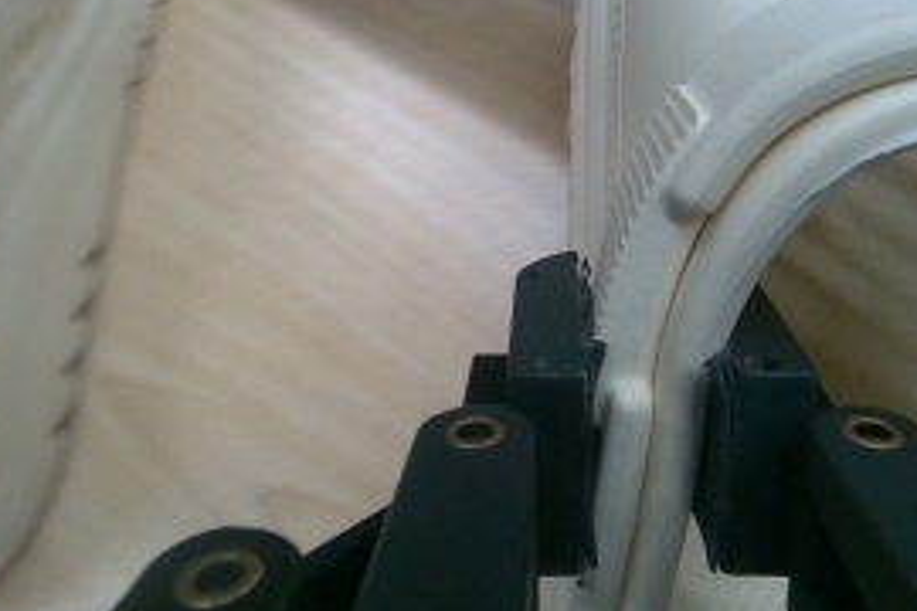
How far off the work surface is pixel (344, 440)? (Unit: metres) 0.000
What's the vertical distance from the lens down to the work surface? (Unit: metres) 0.191
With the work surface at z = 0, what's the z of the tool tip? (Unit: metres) 0.082
